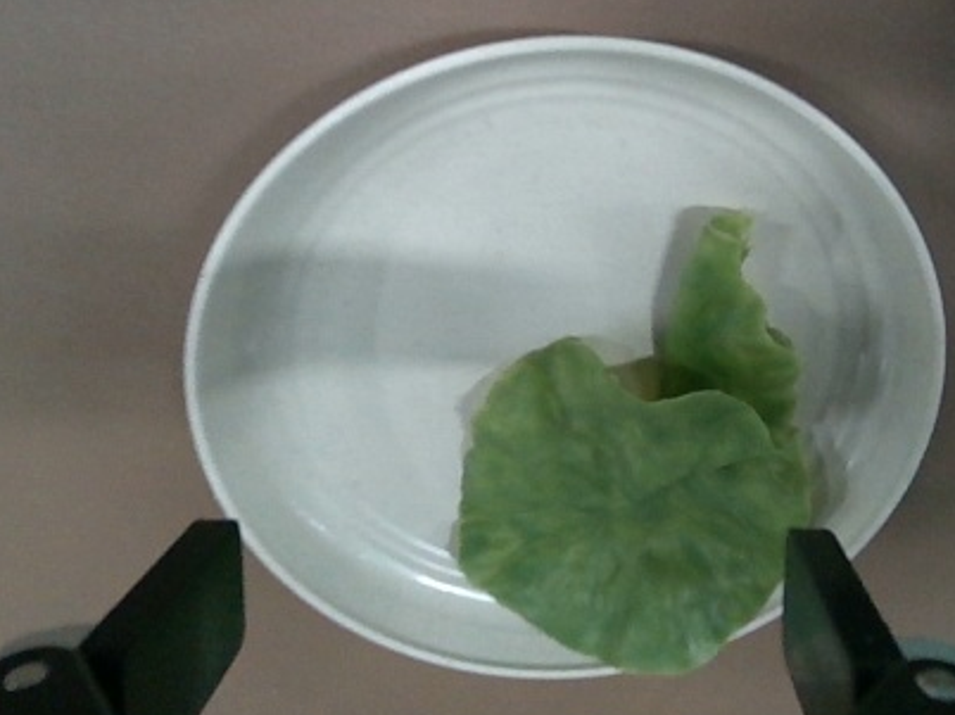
What distance is the beige plate seen at <378, 262> from the robot's fingertips?
[A] 2.5 inches
[B] 4.1 inches
B

What distance is the lettuce seen at <637, 485> from the robot's fingertips?
[A] 4.1 inches
[B] 5.7 inches
A

